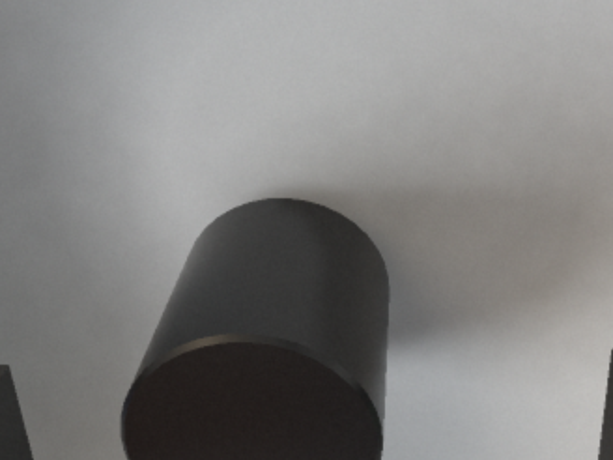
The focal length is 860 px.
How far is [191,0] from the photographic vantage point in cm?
14.1

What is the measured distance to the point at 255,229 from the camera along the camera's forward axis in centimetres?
14.7

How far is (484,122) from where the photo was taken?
146mm

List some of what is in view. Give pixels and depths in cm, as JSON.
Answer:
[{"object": "cylinder", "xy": [266, 373], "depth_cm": 12.3}, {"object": "bowl", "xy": [380, 32], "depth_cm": 14.0}]

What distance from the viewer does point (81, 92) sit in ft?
0.49

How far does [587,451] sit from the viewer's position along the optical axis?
0.16m

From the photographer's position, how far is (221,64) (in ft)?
0.48

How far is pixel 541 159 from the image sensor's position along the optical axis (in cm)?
14.9
